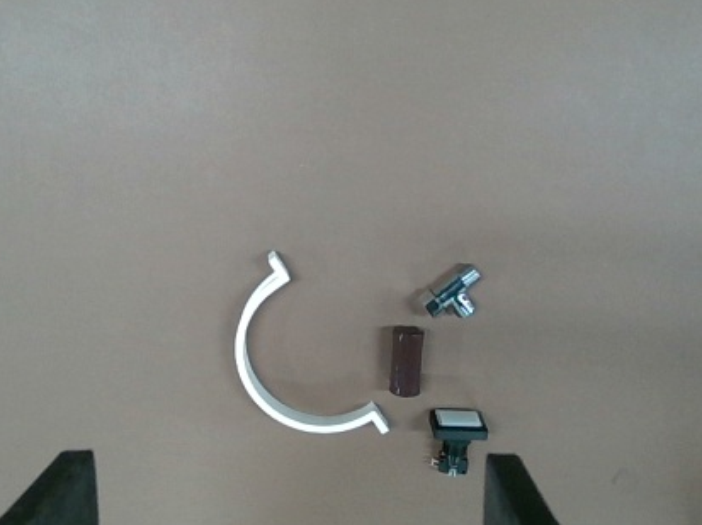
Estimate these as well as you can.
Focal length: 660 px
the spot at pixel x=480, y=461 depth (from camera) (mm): 661
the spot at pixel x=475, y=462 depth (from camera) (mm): 660
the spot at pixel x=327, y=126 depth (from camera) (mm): 590
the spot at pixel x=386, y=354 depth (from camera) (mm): 633
